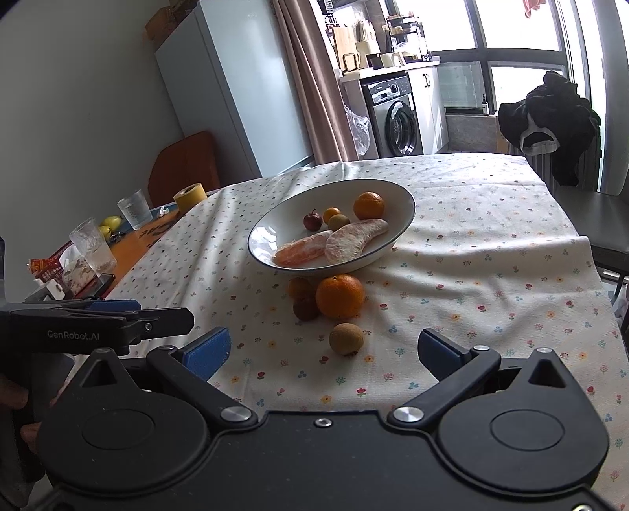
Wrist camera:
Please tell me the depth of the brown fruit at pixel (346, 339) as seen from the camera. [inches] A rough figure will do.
9
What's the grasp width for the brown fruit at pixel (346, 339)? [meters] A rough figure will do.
0.03
